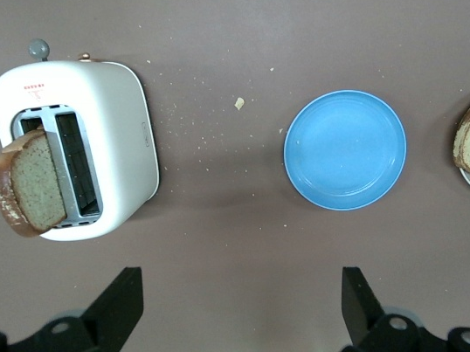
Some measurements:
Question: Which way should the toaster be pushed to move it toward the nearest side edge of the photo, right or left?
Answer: left

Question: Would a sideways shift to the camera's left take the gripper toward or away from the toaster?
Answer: toward

